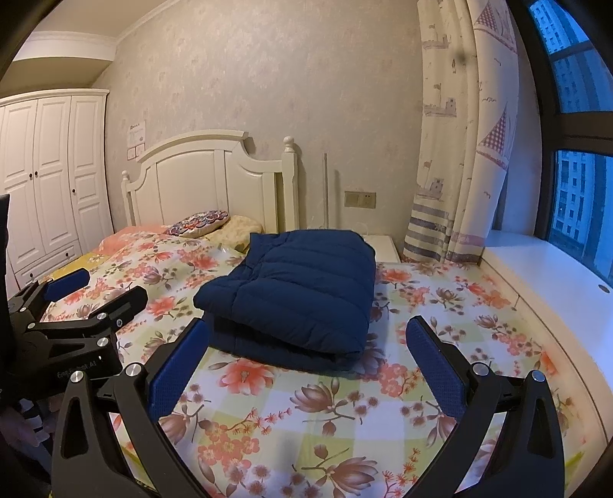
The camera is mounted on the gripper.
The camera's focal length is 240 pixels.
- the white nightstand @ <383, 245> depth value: 117 centimeters
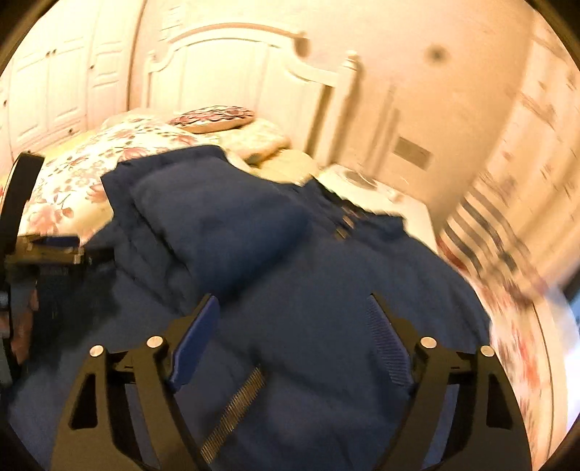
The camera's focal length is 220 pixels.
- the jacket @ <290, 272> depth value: 20 centimeters
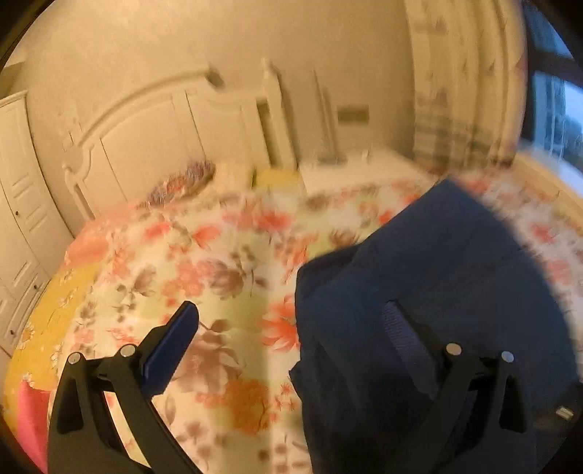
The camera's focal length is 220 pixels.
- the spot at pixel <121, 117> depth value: 84 centimeters
